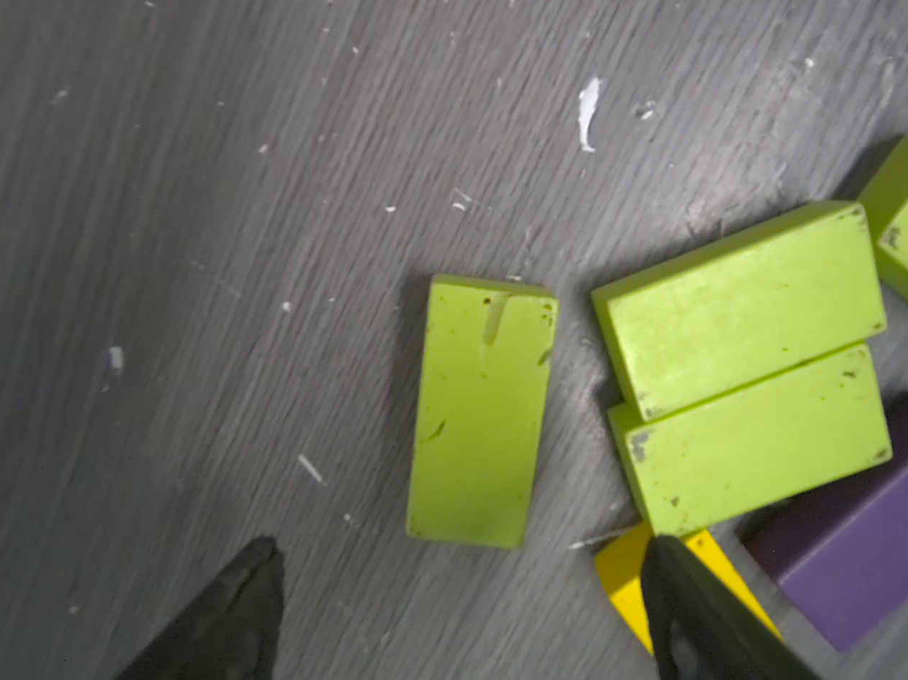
Q: tcp to the lone lime block at (481, 411) along the approach axis, how far
Give it in meters. Leave out the unit.
A: 0.026
Q: Say which of the yellow block at (624, 581) and the purple block at (894, 521) is closer to the gripper's fingertips.
A: yellow block
Q: For the lone lime block at (481, 411), give the up-or-down offset from the gripper's boresight in the wrist image. Give it in meters. Leave out the unit. Use signs: + is down.
A: -0.015
Q: Estimate the left/right move needed to align the gripper with the lone lime block at (481, 411). Give it in meters. Leave out the unit. Positive means left.
A: -0.006
